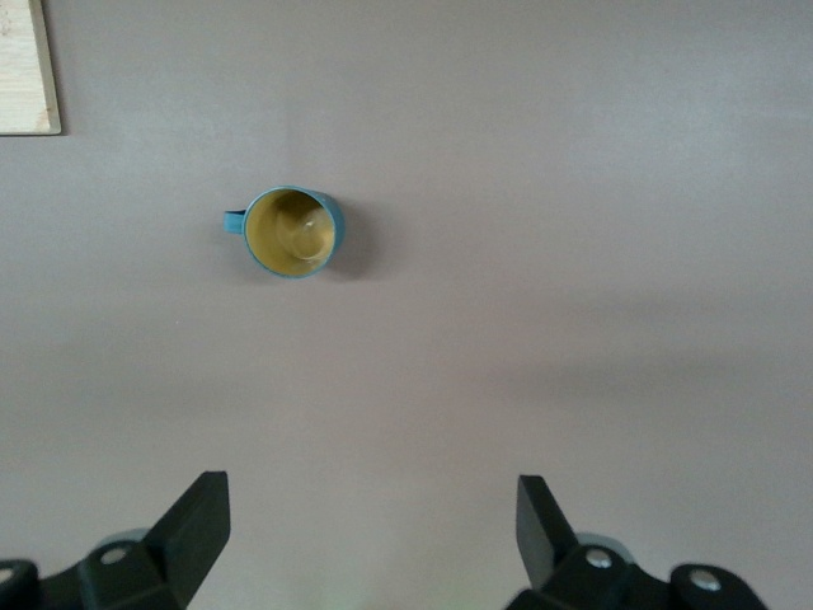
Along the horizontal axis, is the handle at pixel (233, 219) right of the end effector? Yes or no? no
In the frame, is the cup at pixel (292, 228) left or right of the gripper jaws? left
